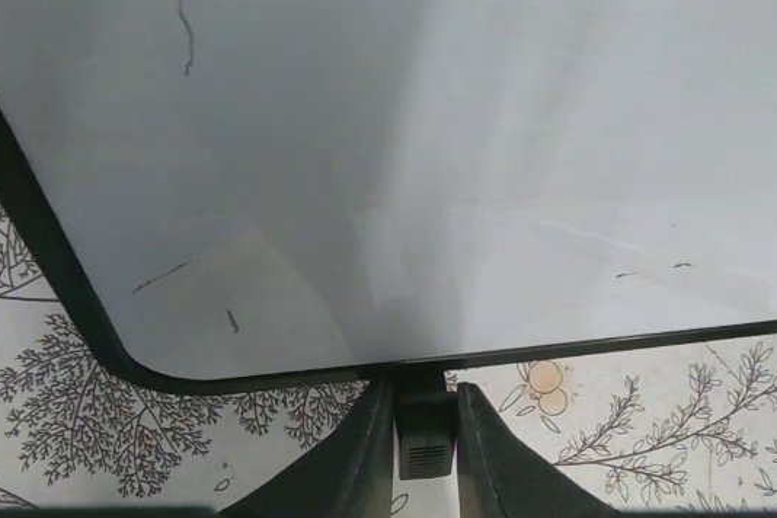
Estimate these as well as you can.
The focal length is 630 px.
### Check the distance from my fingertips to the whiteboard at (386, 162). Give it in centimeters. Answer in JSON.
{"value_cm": 7.1}

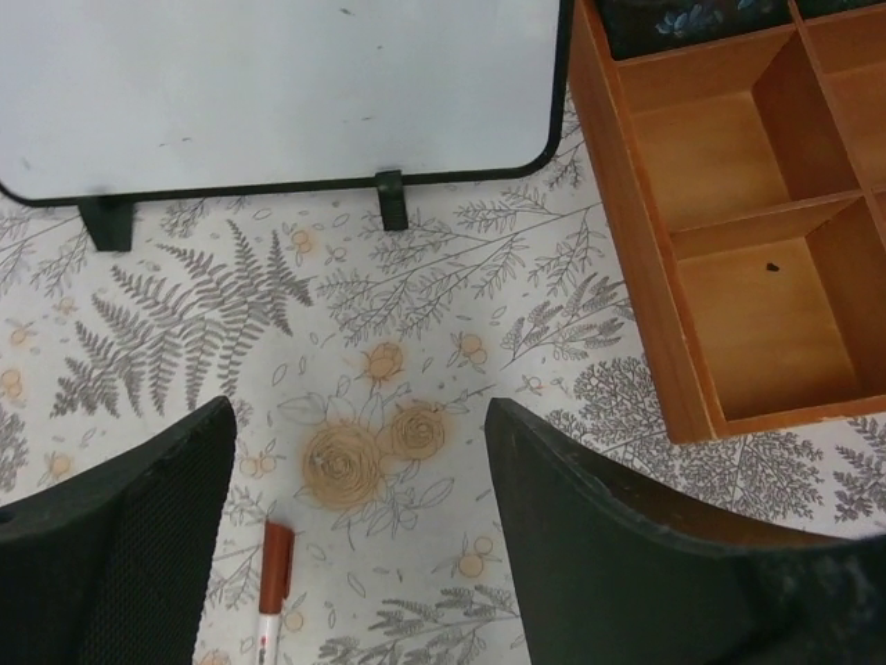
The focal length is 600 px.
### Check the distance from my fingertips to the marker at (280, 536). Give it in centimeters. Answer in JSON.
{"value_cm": 16.4}

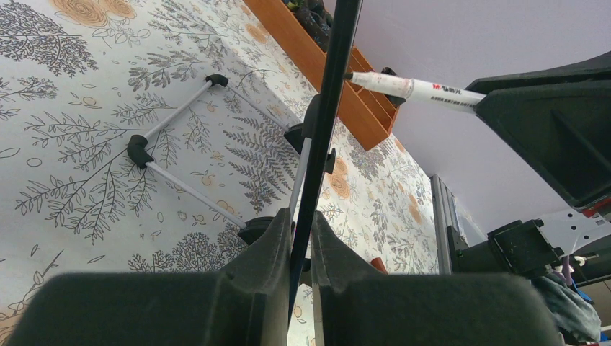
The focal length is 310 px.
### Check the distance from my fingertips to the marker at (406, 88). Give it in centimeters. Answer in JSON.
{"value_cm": 7.7}

